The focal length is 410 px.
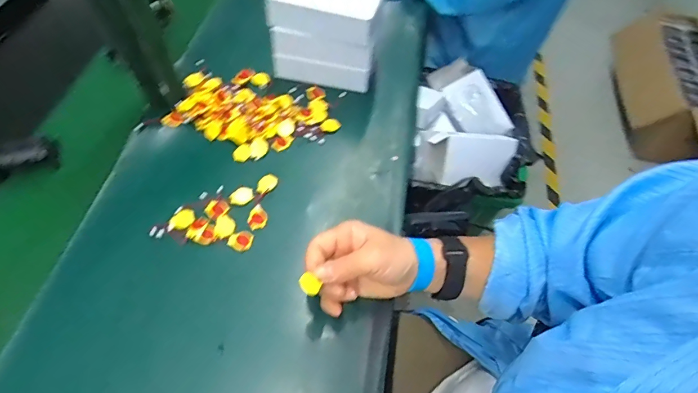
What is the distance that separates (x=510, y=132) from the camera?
2.560ft

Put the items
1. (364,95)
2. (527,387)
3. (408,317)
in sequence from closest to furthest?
(527,387) < (364,95) < (408,317)

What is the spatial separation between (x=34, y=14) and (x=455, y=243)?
0.780m

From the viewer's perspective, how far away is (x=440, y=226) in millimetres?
445

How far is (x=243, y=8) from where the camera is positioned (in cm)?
70.9

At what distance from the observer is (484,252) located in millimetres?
420

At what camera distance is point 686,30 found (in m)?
1.508

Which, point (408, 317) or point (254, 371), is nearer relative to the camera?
point (254, 371)

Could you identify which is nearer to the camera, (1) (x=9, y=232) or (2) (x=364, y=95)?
(1) (x=9, y=232)

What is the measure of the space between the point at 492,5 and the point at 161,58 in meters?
0.640

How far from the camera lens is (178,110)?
0.542 meters

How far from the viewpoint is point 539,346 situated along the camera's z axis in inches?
13.27

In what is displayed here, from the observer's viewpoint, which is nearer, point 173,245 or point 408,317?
point 173,245

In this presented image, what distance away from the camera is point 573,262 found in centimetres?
37.0

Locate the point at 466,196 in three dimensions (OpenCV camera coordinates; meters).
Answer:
(0.199, 0.000, 0.691)

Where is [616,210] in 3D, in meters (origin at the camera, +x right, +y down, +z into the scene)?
(0.238, 0.013, 0.363)

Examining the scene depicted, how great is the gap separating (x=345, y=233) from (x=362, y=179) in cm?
13.4

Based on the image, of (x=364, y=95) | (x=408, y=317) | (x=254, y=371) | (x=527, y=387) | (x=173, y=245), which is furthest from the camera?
(x=408, y=317)

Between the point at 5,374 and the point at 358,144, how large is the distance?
43.2 centimetres

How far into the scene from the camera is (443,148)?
70.9 cm

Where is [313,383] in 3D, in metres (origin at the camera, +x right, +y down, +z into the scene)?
(-0.034, 0.180, 0.394)

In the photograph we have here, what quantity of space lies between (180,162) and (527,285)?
0.418 m

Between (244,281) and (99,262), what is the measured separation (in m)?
0.145
